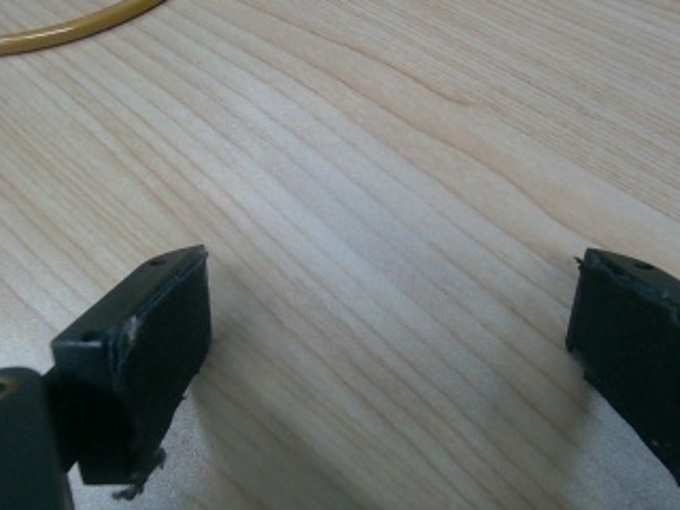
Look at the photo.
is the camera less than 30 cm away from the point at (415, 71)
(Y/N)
Y

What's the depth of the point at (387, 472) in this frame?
Approximately 9.7 cm

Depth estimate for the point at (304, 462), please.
Approximately 9.8 cm

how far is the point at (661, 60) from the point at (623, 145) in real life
Approximately 4.5 cm

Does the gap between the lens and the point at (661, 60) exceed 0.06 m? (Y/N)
Y

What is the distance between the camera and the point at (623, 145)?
Approximately 13.9 cm

